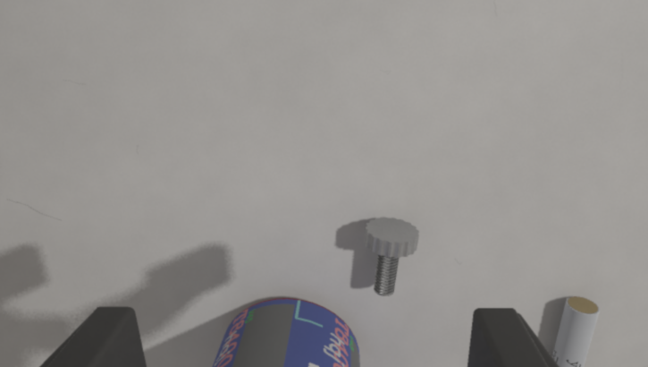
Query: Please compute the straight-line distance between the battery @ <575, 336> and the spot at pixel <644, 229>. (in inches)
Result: 2.3 inches
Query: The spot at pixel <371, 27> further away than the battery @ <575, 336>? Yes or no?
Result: no
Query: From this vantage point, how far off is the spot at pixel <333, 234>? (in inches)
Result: 8.6 inches
